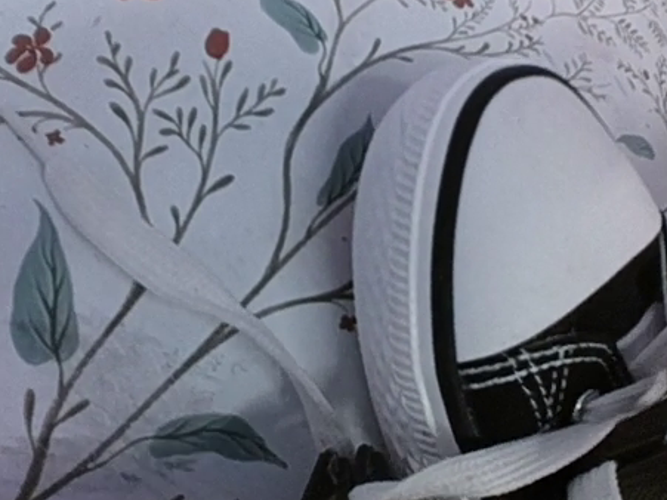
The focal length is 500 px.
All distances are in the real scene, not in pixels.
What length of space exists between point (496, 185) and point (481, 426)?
0.044 meters

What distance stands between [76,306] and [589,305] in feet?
0.335

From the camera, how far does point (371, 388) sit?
0.309 feet

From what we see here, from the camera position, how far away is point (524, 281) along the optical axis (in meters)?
0.089

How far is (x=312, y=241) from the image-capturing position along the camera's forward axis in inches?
4.43

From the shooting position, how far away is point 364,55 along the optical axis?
132mm

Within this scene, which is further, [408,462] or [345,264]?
[345,264]

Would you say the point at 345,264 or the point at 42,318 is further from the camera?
the point at 345,264

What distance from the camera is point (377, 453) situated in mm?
91

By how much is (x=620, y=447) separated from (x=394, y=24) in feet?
0.415

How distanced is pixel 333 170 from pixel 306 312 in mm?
35

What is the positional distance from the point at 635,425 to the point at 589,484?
0.015 m

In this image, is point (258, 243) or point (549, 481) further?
point (258, 243)

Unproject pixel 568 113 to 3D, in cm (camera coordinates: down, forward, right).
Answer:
(-3.0, 10.1, 5.3)

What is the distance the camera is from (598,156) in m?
0.102

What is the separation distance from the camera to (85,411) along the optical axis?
8.6 centimetres

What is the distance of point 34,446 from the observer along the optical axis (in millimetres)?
80

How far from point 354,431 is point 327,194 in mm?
54

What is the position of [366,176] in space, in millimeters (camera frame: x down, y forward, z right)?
(-15, 99, 6)

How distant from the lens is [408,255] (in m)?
0.087

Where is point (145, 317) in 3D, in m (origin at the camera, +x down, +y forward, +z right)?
(0.014, 0.095, -0.037)
